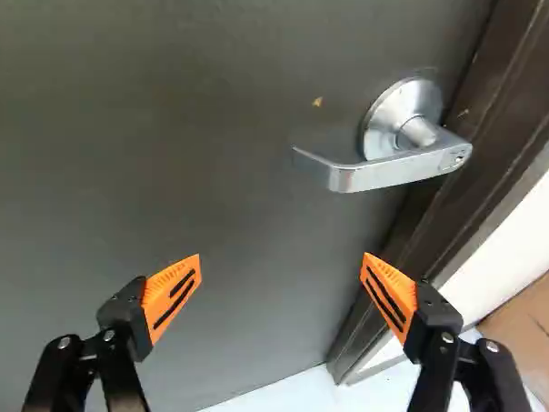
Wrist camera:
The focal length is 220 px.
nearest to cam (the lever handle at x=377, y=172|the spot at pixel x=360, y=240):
lever handle at x=377, y=172
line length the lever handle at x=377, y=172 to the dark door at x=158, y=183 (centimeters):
17.9
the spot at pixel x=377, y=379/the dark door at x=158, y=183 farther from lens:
spot at pixel x=377, y=379
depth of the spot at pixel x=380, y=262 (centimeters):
15.8
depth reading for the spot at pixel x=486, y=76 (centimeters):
19.1
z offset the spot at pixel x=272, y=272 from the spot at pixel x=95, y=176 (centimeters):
15.8
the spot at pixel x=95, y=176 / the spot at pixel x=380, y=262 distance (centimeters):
22.7
